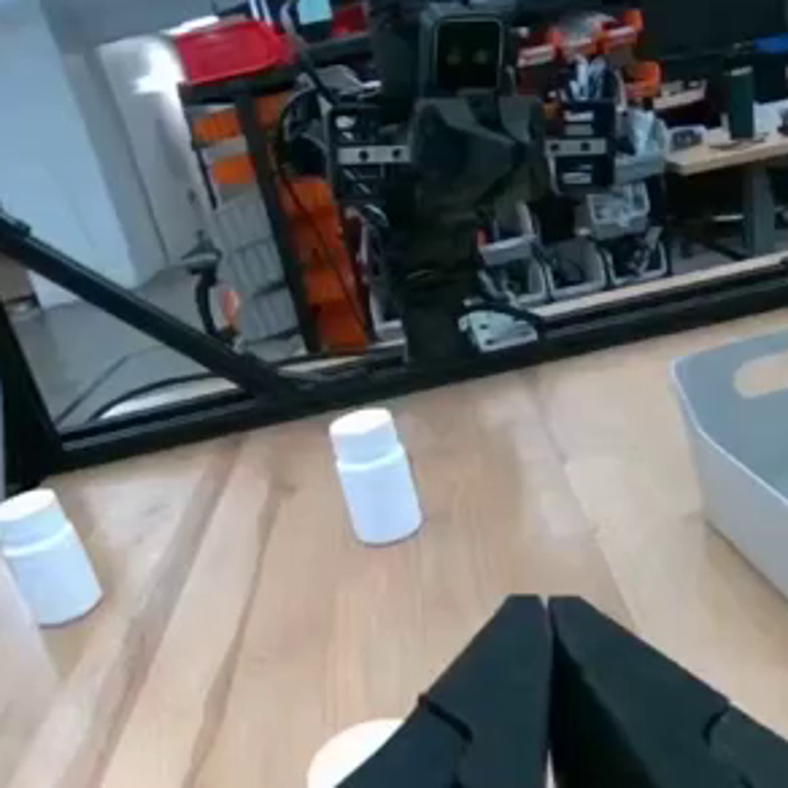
If the white cap at pixel column 28, row 516 slid into the bottle at pixel column 376, row 473, which way would the bottle at pixel column 376, row 473 get knocked from the camera's view, left or right? right
Which direction, left or right as seen by the camera, moves the white cap at pixel column 28, row 516 horizontally farther from the bottle at pixel column 376, row 473? left
